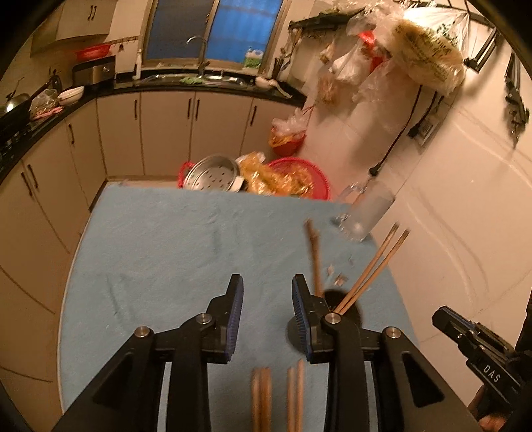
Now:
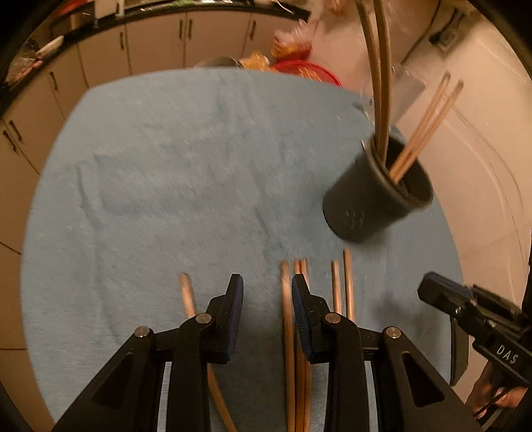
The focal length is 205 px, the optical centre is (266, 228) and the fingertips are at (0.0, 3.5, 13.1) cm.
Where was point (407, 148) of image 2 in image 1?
[349, 294]
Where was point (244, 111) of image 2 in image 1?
[234, 247]
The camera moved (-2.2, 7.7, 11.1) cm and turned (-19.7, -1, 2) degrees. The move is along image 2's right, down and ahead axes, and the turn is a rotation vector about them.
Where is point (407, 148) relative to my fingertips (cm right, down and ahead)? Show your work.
Same point in image 1: (349, 294)
Lens distortion: too large to triangulate
Depth by eye ≈ 15.2 cm
Right of the camera ≈ 13.8 cm
Down from the camera ≈ -7.8 cm
Offset = (right, down, depth) - fingertips = (13.8, -7.8, 15.2) - (0.0, 3.5, 13.1) = (13.8, -11.3, 2.1) cm
Between the fingers? no
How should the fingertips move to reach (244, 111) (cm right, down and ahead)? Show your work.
Same point in image 1: (234, 247)
Lens distortion: too large to triangulate
Depth by eye ≈ 25.9 cm
Right of the camera ≈ -3.1 cm
Down from the camera ≈ -16.8 cm
Offset = (right, down, depth) - fingertips = (-3.1, -16.8, 25.9) - (0.0, 3.5, 13.1) = (-3.1, -20.3, 12.8) cm
Between the fingers? no
